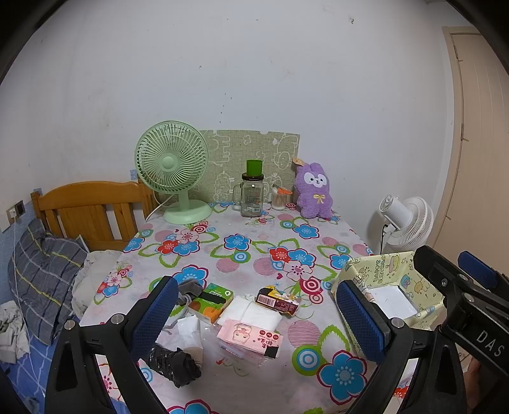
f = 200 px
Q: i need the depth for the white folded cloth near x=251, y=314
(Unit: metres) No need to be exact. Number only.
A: 0.30
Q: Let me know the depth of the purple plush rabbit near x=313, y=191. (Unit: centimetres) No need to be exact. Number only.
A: 67
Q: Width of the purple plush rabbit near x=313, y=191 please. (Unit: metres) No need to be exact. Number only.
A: 0.14
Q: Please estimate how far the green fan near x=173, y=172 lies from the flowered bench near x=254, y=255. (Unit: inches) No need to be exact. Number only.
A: 12
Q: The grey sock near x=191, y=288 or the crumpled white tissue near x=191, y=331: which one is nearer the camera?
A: crumpled white tissue
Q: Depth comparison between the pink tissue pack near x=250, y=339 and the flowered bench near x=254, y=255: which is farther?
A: flowered bench
